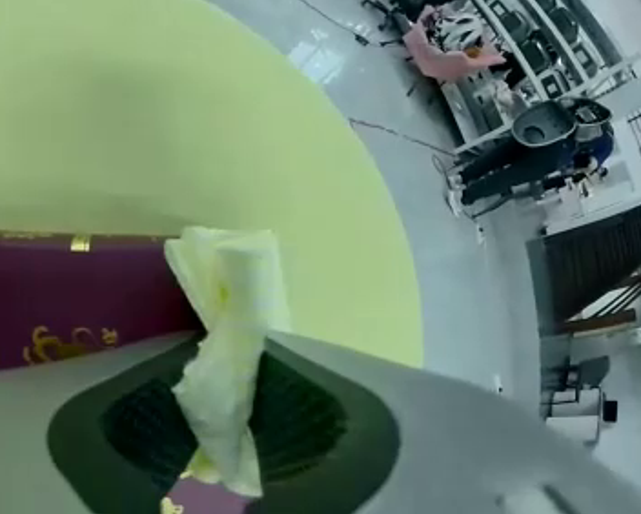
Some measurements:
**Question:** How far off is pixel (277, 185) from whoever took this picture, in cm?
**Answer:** Approximately 19.5 cm.

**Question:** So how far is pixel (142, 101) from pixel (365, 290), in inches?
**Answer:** Approximately 8.8 in.

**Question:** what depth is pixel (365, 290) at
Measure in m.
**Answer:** Approximately 0.244 m.

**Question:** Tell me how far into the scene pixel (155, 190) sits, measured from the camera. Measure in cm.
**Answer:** Approximately 13.5 cm.

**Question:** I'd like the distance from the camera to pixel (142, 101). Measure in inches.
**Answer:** Approximately 5.1 in.

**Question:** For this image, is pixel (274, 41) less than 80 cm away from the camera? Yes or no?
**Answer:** No.

